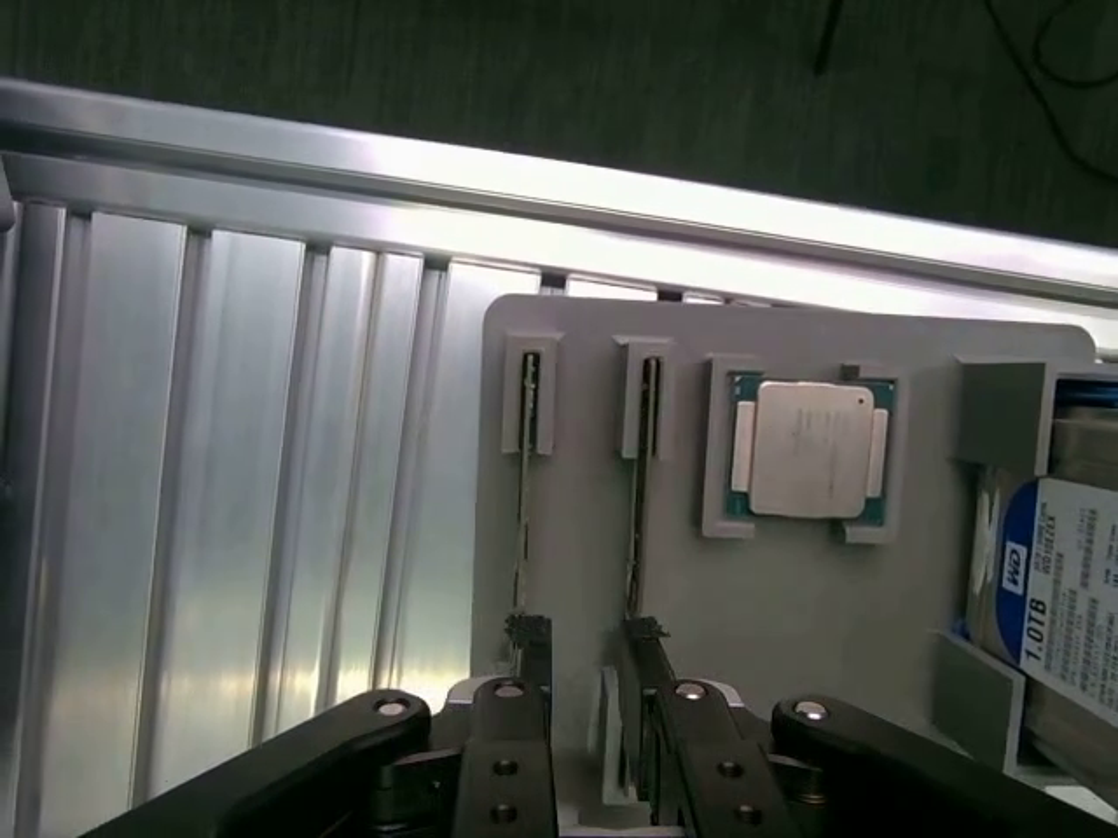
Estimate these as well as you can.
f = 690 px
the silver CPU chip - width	1.5 inches.
